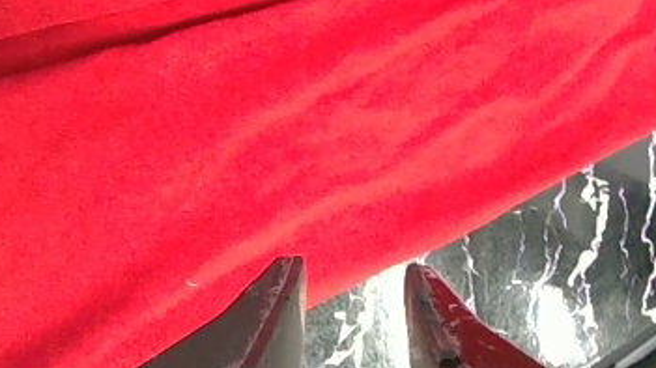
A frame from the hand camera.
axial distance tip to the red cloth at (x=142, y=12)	0.091 metres.
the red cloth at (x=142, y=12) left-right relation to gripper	Left.
